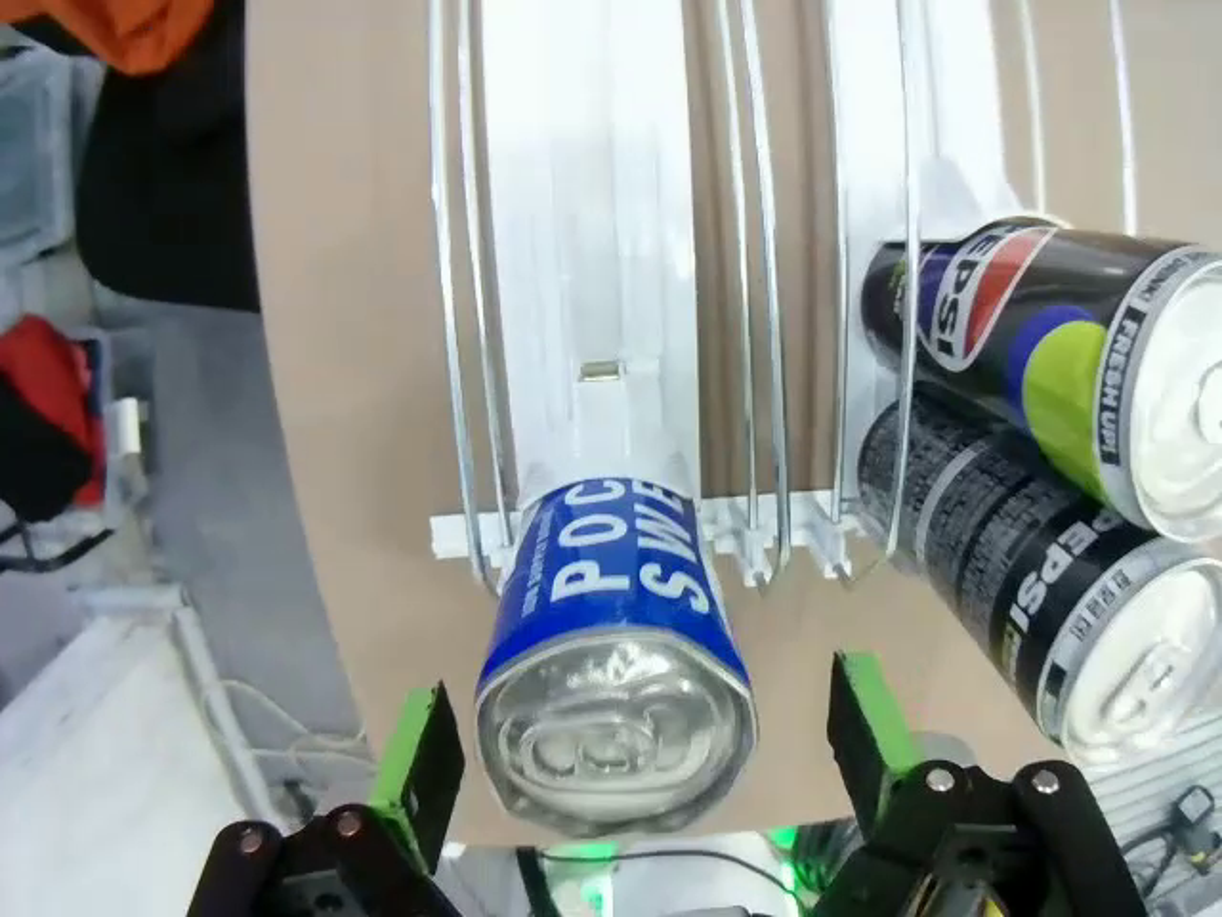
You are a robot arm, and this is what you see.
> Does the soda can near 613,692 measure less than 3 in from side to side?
yes
